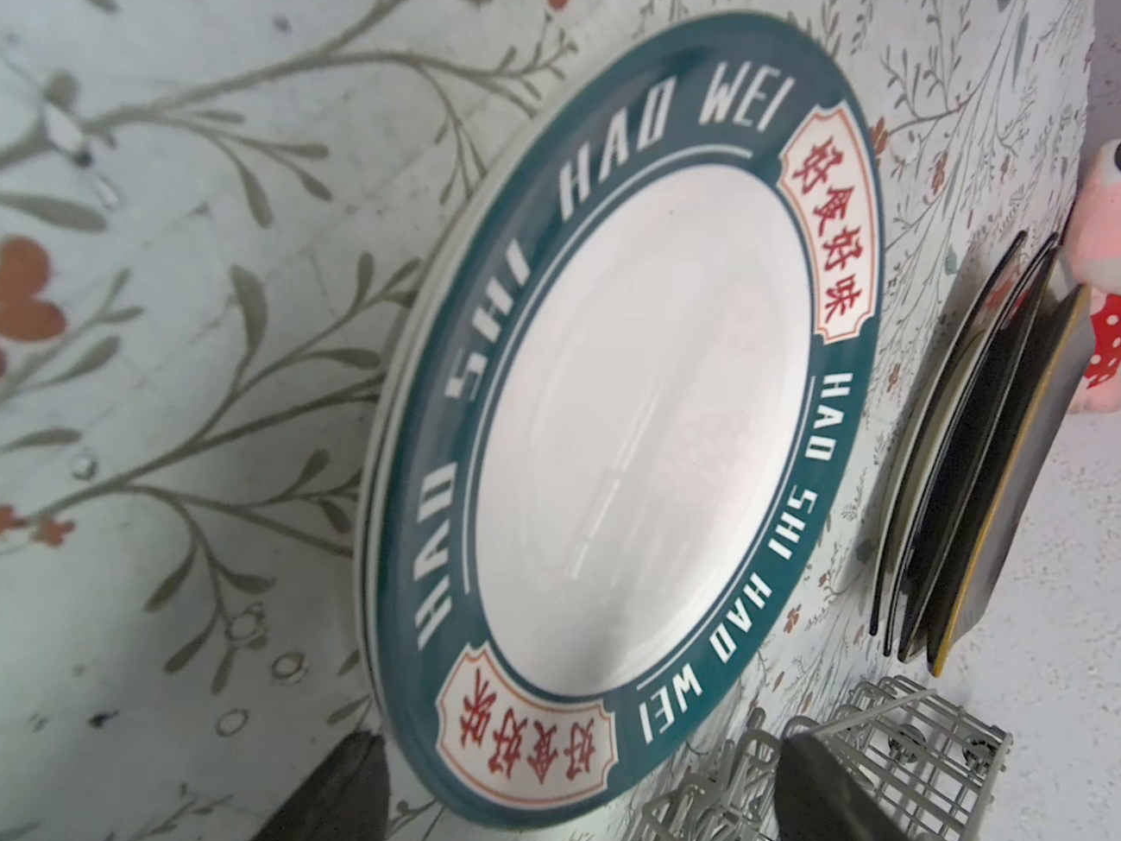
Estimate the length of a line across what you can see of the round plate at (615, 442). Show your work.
Real span ≈ 15.7 cm
Edge pixels: (464, 815), (772, 18)
Apparent span = √((772 - 464)² + (815 - 18)²) = 854 px
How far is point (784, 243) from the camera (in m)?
0.161
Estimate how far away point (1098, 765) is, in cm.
48.6
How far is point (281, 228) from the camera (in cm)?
8.5
